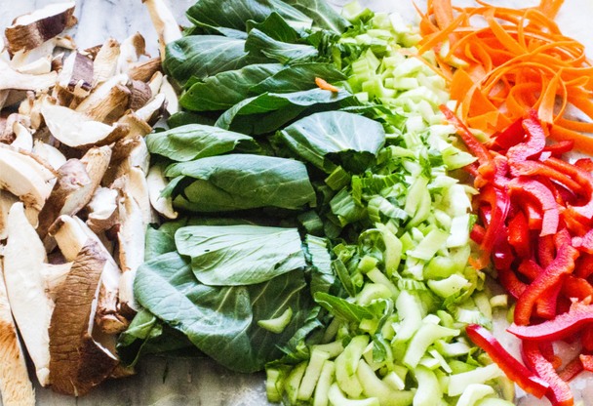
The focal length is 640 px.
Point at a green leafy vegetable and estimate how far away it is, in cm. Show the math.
Position in the image: (241, 183)
Edge pixels: (165, 174), (309, 183)
Apparent span = √((309 − 165)² + (183 − 174)²) = 144 px
Actual span ≈ 7.9 cm
Depth = focal length × actual span / apparent span = 640 × 7.9 / 144 = 35.1 cm
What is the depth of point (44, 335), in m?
0.326
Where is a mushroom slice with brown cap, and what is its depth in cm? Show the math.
Position in the image: (78, 327)
Edge pixels: (74, 393), (88, 239)
Apparent span = √((88 − 74)² + (393 − 239)²) = 155 px
Actual span ≈ 7.7 cm
Depth = focal length × actual span / apparent span = 640 × 7.7 / 155 = 31.8 cm
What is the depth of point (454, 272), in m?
0.352
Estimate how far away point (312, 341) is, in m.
0.335
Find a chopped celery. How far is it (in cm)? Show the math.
Position in the image: (312, 374)
Edge pixels: (301, 399), (321, 350)
Apparent span = √((321 − 301)² + (399 − 350)²) = 53 px
Actual span ≈ 2.7 cm
Depth = focal length × actual span / apparent span = 640 × 2.7 / 53 = 32.6 cm
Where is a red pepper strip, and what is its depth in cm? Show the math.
Position in the image: (494, 223)
Edge pixels: (481, 268), (498, 189)
Apparent span = √((498 − 481)² + (268 − 189)²) = 81 px
Actual span ≈ 4.7 cm
Depth = focal length × actual span / apparent span = 640 × 4.7 / 81 = 37.1 cm
